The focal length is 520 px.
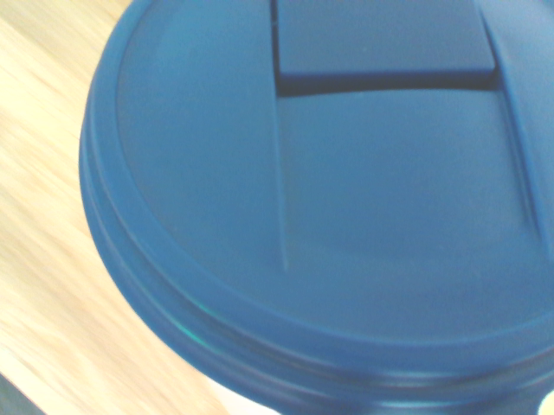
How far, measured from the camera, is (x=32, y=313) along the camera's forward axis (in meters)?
0.40

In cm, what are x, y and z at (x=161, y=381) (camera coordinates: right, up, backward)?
(-8.6, -13.3, -39.1)

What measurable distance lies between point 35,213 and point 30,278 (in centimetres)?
5.1

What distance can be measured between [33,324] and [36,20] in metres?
0.26

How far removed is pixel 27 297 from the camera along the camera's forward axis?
40.5 cm

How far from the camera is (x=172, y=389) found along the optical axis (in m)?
0.39

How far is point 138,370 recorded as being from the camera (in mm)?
393

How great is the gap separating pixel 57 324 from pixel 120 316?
0.05 m

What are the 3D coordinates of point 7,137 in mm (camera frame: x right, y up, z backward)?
(-221, 53, -433)

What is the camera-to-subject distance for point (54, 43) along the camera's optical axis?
45.1 cm

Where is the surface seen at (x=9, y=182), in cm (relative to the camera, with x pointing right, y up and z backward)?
(-21.5, 1.6, -42.5)

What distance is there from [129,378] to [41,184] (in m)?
0.17

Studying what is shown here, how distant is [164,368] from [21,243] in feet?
0.49

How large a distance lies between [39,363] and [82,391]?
3.9 cm

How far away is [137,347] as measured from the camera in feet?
1.30

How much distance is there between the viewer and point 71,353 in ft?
1.30

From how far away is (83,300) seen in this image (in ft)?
1.33

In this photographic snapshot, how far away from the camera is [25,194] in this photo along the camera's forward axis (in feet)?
1.39
